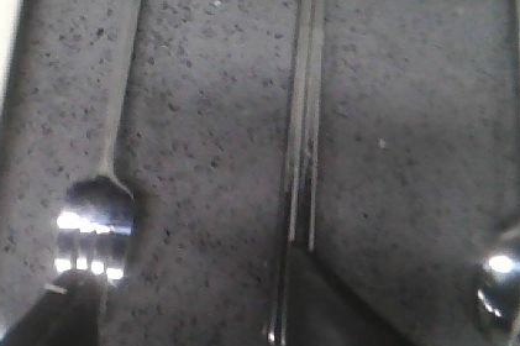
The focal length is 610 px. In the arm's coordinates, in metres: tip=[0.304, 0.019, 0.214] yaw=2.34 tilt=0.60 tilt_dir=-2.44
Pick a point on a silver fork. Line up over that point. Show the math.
Silver fork: at (95, 218)
Spot straight below the gripper: (185, 301)
Gap right in the image ≈ -0.032 m
Gap up in the image ≈ 0.028 m
Image right, in the arm's axes = (cos(yaw), sin(yaw)) = (cos(2.34), sin(2.34)) = (-0.696, 0.718)
Image up, in the arm's axes = (-sin(yaw), cos(yaw)) = (-0.718, -0.696)
Move = gap right × image right + gap up × image up = -0.032 × (-0.696, 0.718) + 0.028 × (-0.718, -0.696) = (0.002, -0.042) m
Target = tip + move = (0.304, 0.019) + (0.002, -0.042) = (0.306, -0.023) m
Distance to move = √(0.002² + (-0.042)²) = 0.042 m
Lined up already (within 0.02 m)? 0.042 ≥ 0.02, so no
